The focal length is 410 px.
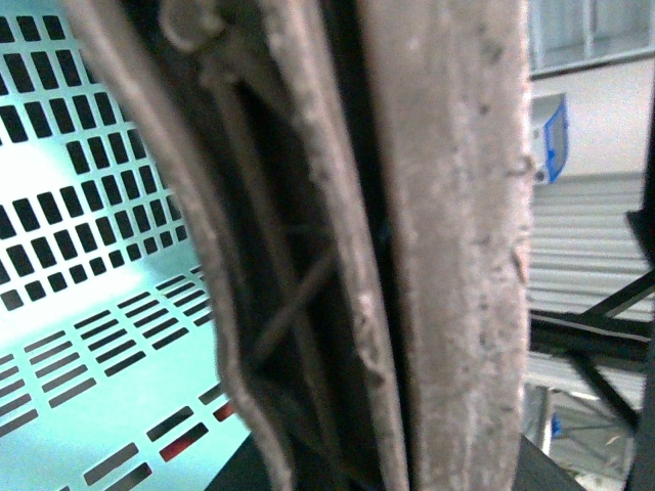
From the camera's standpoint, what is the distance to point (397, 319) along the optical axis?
54 millimetres

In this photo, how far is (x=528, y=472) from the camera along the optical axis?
0.058 metres

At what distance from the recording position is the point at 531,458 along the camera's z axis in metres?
0.060

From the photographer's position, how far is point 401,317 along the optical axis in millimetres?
53
